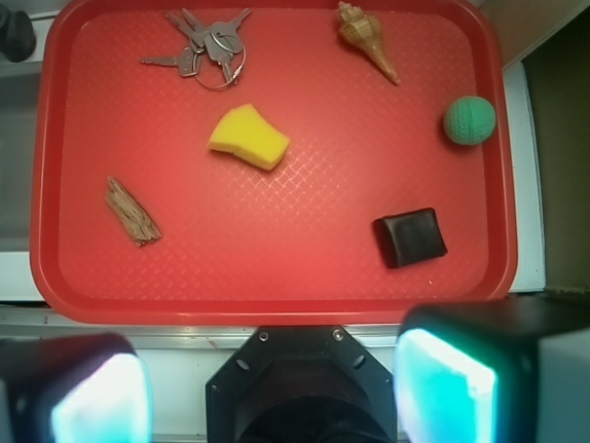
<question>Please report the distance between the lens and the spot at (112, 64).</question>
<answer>Its depth is about 294 mm.</answer>
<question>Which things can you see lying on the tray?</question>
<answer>Keys, a shell, a green ball, a yellow sponge-like piece, a piece of wood and a dark block.</answer>
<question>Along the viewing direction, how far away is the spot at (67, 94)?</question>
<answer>Its depth is about 288 mm.</answer>
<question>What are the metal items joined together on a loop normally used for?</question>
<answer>They are keys, normally used for opening and closing locks.</answer>
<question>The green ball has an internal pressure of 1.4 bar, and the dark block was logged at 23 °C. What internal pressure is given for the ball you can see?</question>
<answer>1.4 bar</answer>
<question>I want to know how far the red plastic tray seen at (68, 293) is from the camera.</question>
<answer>268 mm from the camera.</answer>
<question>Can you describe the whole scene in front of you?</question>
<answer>I'm looking down at a red tray with a few small objects spread out across it, including a bunch of keys, a shell and a yellow sponge-like piece. The tray sits on a pale surface, and parts of my gripper show at the bottom with a bright bluish glow on both sides.</answer>
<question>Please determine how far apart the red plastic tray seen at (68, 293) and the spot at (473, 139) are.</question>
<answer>That's roughly 365 mm.</answer>
